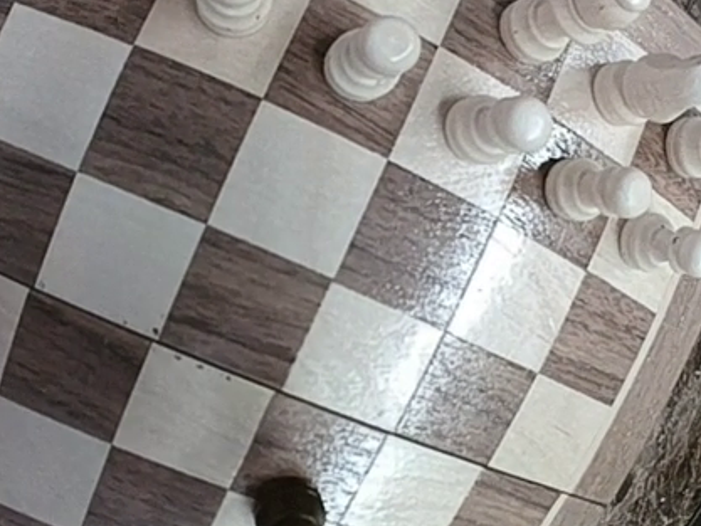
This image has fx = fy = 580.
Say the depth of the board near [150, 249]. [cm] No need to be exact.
12 cm.
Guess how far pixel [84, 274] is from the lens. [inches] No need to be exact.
5 in.
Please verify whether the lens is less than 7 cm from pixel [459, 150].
No.
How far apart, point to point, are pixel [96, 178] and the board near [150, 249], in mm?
19 mm.
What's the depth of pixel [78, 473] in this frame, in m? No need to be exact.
0.12 m.
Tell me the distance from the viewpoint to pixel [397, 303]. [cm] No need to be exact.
13 cm.
